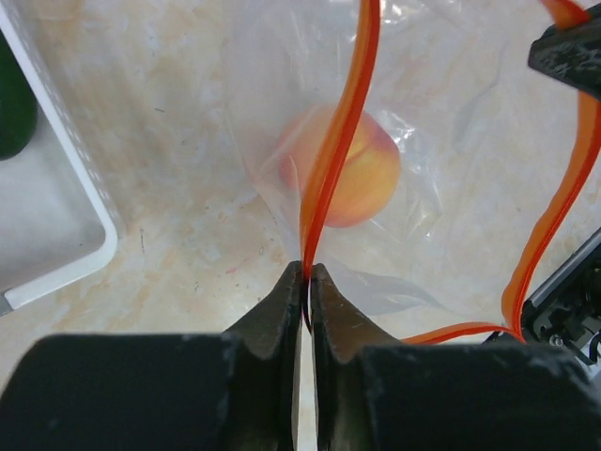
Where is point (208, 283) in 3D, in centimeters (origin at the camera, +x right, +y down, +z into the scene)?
(-8.0, 4.7, 30.5)

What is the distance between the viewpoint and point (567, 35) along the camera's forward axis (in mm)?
132

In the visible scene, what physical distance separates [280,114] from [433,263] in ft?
0.67

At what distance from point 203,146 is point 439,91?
0.23 m

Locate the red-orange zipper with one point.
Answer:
[338,141]

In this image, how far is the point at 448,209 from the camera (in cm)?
36.4

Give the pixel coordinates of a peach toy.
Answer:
[346, 178]

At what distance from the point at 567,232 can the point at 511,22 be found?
0.23 meters

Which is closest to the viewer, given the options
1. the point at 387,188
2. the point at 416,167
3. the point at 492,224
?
the point at 387,188

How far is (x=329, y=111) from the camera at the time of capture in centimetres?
32.8

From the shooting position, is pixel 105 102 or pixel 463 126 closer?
pixel 105 102

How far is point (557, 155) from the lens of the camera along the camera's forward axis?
399 mm

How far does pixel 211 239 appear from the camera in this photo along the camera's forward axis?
11.98 inches

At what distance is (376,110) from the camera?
0.34 metres

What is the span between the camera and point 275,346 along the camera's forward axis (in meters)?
0.07

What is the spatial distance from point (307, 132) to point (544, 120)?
268 millimetres

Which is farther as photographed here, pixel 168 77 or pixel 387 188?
pixel 168 77

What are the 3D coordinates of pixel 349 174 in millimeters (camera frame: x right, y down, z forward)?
(27, -31, 220)

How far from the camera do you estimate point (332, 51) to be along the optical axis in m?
0.33
